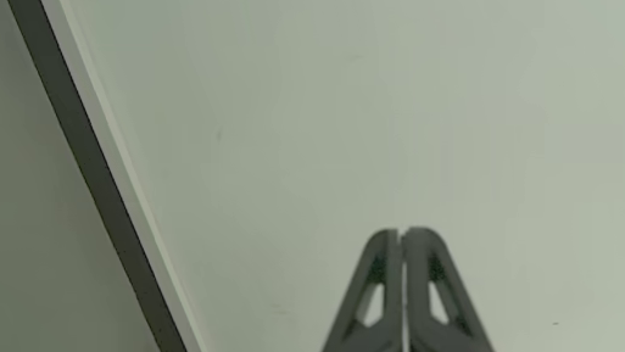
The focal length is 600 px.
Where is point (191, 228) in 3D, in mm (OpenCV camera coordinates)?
(-159, 71, 826)

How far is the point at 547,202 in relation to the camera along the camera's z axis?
0.706 metres

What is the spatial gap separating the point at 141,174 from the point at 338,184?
0.842 feet

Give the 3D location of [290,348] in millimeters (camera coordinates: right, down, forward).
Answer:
(-30, 261, 896)

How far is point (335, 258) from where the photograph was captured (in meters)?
0.801

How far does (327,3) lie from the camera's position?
0.653 m

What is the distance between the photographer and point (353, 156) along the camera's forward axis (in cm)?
73.0

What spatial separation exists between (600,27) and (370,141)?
286 millimetres

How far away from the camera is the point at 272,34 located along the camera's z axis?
0.680 metres

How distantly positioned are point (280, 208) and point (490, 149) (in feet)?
0.915

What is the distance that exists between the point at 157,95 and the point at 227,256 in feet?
0.779

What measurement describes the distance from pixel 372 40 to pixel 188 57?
0.705 feet

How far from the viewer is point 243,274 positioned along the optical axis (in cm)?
84.6

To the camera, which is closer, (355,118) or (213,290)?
(355,118)

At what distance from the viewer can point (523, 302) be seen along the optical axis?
780mm

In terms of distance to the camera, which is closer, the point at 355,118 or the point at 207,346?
the point at 355,118

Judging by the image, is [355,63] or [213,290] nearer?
[355,63]

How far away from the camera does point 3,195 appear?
687 mm

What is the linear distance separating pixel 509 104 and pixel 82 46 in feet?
1.639

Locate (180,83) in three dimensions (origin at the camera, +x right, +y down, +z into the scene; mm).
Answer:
(-151, -109, 729)

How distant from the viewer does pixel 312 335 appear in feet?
2.875
